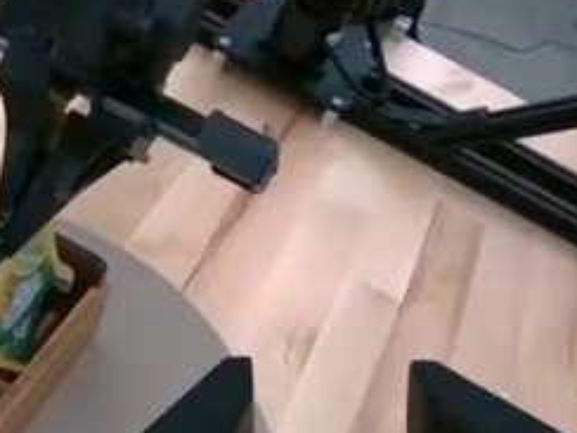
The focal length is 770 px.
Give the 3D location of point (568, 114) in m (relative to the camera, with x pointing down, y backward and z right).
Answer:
(-0.078, -0.610, 0.218)

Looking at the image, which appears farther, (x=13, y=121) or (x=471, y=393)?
(x=13, y=121)

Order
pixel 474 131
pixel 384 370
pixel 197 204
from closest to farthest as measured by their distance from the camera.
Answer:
pixel 384 370 < pixel 197 204 < pixel 474 131

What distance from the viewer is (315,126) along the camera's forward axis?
0.658m

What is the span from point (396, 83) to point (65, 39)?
1.459 ft

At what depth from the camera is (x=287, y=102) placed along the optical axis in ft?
2.179

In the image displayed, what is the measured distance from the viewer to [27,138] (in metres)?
0.329

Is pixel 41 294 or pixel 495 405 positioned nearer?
pixel 495 405

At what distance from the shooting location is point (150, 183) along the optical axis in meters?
0.543

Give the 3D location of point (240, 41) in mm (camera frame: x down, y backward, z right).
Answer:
(-149, -666, -42)

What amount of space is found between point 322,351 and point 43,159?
23.5cm

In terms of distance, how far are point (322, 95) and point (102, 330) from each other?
0.996 ft

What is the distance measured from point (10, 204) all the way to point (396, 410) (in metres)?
0.275

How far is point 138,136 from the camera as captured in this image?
336 millimetres

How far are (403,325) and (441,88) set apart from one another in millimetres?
314

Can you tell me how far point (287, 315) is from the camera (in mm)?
506

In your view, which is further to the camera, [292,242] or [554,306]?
[554,306]

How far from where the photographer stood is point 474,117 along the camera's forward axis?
0.652 meters

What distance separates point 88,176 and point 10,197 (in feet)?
0.120

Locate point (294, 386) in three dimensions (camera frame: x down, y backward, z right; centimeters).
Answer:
(10.6, -46.9, 0.3)

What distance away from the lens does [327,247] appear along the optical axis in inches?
22.22

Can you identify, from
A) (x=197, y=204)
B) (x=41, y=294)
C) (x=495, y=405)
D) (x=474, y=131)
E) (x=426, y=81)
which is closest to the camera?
(x=495, y=405)

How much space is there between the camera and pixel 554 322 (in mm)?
596
